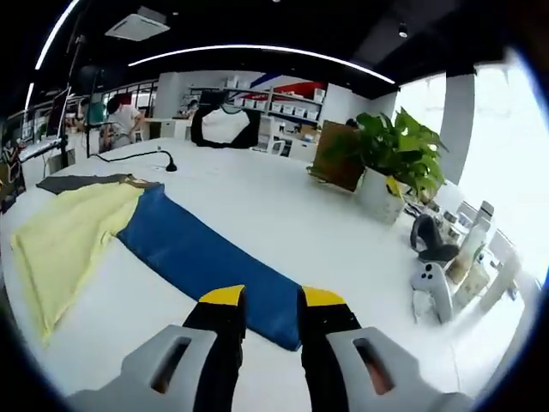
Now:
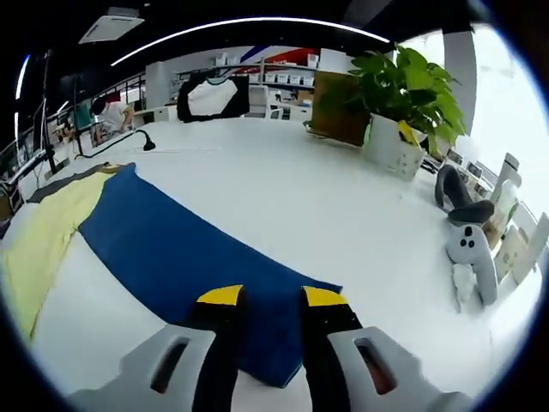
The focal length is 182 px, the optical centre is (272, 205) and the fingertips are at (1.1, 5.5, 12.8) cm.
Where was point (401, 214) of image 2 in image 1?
[377, 252]
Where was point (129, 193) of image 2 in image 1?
[162, 213]
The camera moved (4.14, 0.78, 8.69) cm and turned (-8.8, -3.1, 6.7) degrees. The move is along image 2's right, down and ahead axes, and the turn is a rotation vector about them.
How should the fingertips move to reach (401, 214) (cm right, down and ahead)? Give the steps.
Match in image 1: (377, 252)
Lens distortion: too large to triangulate
Depth by eye ≈ 22.9 cm
Right of the camera ≈ 19.9 cm
Down from the camera ≈ 1.4 cm
From the fingertips = (right, down, depth) - fingertips = (19.9, 1.4, 22.9) - (1.1, 5.5, 12.8) = (18.8, -4.1, 10.1) cm
Would closing now pinch that exact spot? no
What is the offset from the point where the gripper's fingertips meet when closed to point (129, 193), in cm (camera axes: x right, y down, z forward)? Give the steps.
Match in image 1: (162, 213)
Lens distortion: too large to triangulate
Depth by eye ≈ 21.4 cm
Right of the camera ≈ -21.9 cm
Down from the camera ≈ -1.8 cm
From the fingertips = (right, down, depth) - fingertips = (-21.9, -1.8, 21.4) - (1.1, 5.5, 12.8) = (-23.0, -7.3, 8.6) cm
Would closing now pinch that exact spot? no
